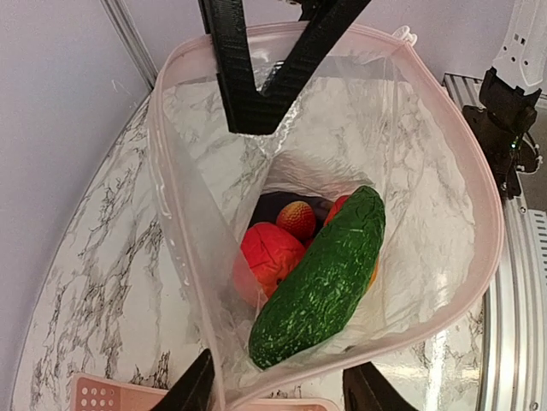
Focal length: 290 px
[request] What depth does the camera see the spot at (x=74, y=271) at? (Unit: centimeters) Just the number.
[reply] 41
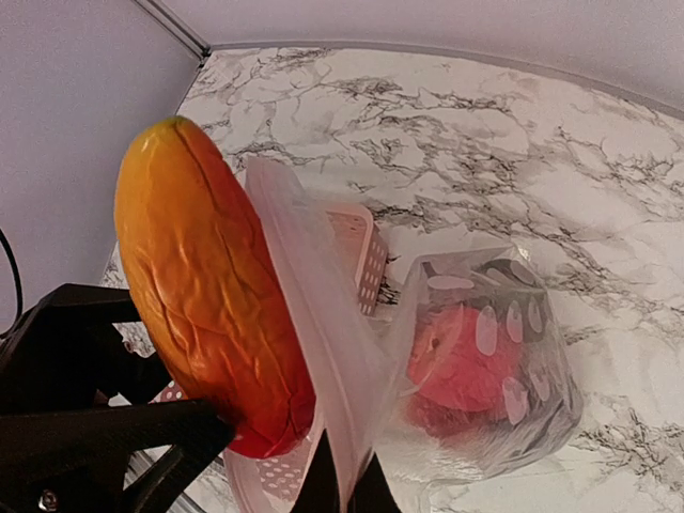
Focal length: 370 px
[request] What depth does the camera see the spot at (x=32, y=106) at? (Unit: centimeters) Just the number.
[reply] 45
